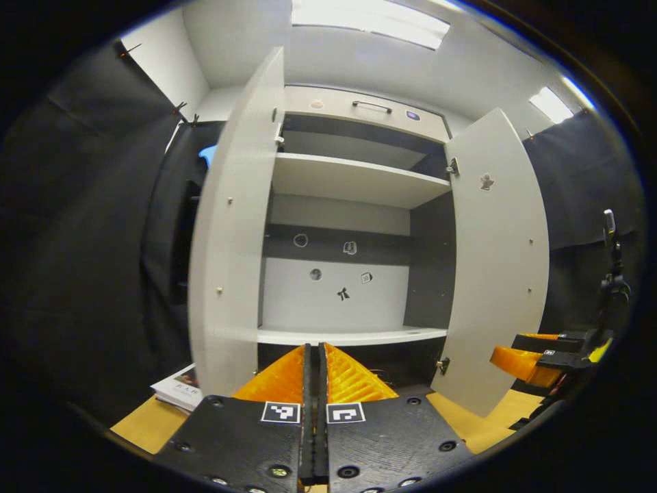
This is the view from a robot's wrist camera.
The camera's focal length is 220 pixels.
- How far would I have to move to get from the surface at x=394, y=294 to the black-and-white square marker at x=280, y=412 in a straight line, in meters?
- Straight line: 0.656 m.
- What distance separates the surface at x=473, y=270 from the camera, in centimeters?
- I'd say 37.0 cm.
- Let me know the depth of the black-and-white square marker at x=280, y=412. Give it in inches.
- I'd estimate 2.3 in.
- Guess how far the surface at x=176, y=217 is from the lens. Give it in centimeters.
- Somewhere near 69.9 cm.
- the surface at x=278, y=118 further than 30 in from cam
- No
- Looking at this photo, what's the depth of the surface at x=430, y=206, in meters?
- Estimated at 0.567 m.
